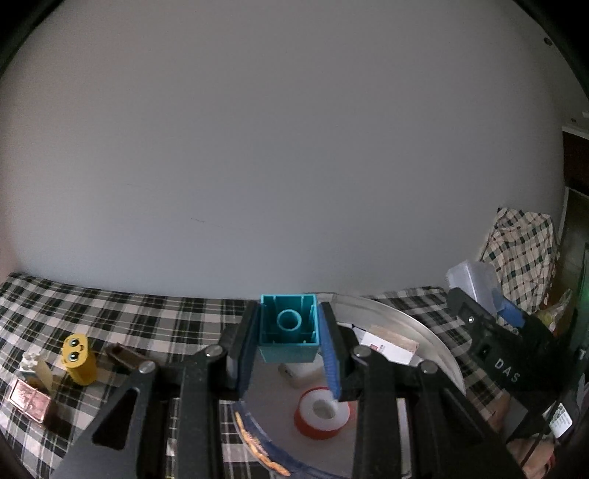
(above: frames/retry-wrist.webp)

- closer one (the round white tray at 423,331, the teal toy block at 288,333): The teal toy block
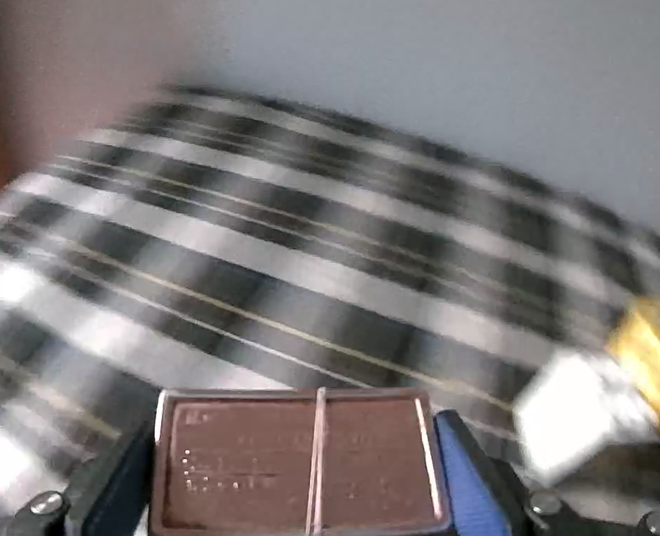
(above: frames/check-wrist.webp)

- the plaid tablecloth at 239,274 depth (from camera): 192 millimetres
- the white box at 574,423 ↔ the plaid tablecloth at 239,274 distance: 151 millimetres
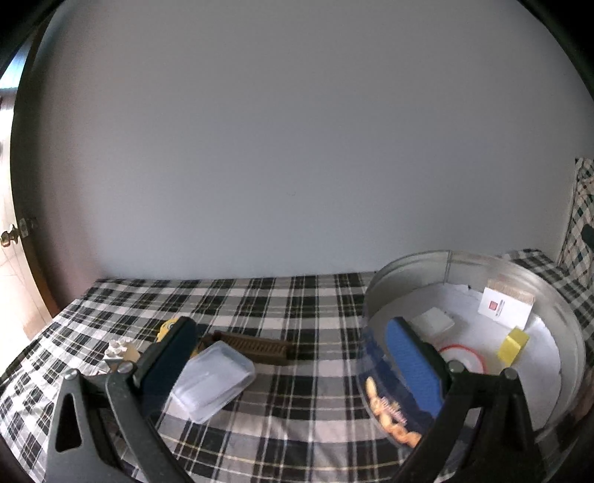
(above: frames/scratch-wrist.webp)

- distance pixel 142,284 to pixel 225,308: 233 millimetres
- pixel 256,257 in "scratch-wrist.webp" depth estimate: 378 millimetres
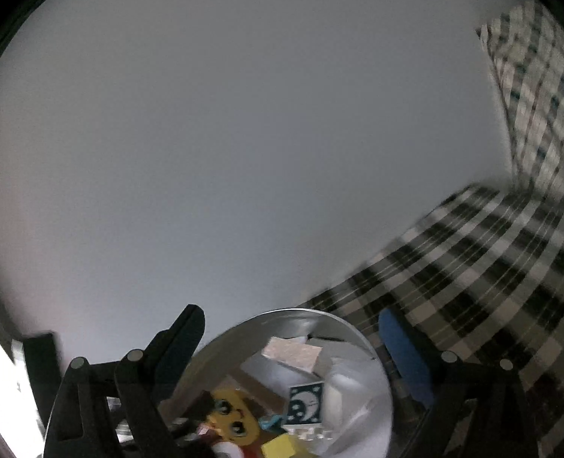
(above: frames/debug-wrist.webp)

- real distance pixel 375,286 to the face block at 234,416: 235 millimetres
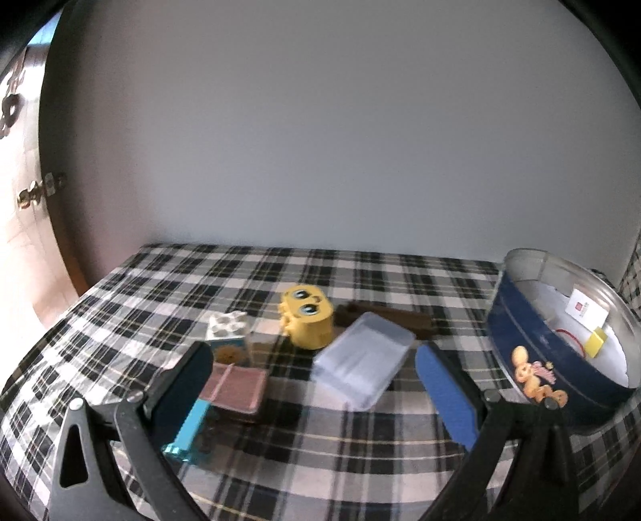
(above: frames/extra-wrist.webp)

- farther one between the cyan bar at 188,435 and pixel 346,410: Pixel 346,410
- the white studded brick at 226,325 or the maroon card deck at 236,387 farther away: The white studded brick
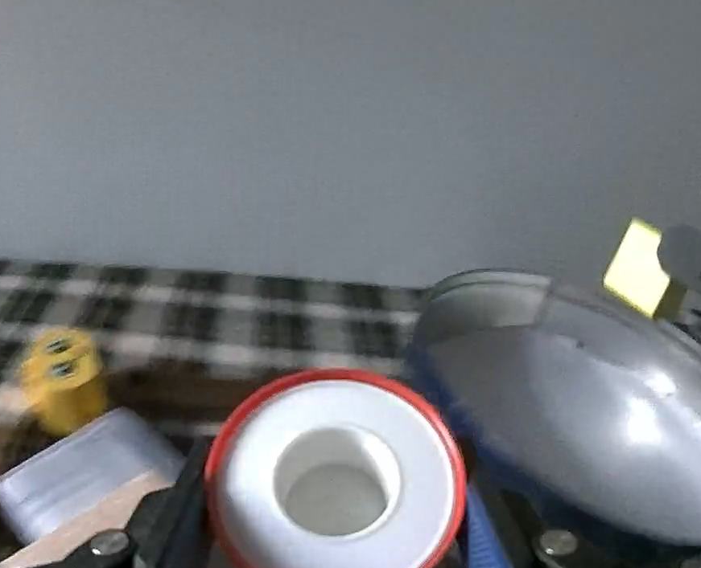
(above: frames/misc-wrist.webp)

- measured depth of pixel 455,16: 351 millimetres
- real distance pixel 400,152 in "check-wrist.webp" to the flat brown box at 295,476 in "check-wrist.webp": 256 millimetres
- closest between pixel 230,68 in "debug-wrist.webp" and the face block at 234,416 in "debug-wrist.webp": The face block at 234,416 in "debug-wrist.webp"
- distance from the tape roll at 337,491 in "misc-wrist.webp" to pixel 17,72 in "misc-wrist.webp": 414 millimetres
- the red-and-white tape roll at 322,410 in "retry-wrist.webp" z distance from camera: 179 millimetres
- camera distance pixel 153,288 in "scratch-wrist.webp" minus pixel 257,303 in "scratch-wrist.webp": 61 millimetres
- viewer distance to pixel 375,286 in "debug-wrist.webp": 287 millimetres
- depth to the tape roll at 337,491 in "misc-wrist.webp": 103 millimetres
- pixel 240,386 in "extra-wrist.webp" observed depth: 159 millimetres
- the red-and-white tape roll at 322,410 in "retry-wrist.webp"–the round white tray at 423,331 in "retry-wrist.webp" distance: 180 millimetres
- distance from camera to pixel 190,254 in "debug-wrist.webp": 317 millimetres
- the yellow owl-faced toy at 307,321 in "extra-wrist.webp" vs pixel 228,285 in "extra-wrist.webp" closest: The yellow owl-faced toy at 307,321 in "extra-wrist.webp"
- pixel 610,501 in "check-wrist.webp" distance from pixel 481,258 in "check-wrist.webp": 139 millimetres
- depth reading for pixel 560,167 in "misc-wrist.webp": 429 millimetres
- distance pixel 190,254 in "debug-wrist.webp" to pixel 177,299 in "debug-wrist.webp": 89 millimetres
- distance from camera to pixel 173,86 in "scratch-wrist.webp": 268 millimetres
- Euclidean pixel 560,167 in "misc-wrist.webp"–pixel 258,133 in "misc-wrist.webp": 277 millimetres
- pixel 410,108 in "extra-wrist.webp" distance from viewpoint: 263 millimetres
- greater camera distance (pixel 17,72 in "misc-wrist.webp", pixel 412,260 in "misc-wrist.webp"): Pixel 412,260 in "misc-wrist.webp"
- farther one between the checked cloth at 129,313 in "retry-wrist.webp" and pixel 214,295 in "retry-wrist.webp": Pixel 214,295 in "retry-wrist.webp"
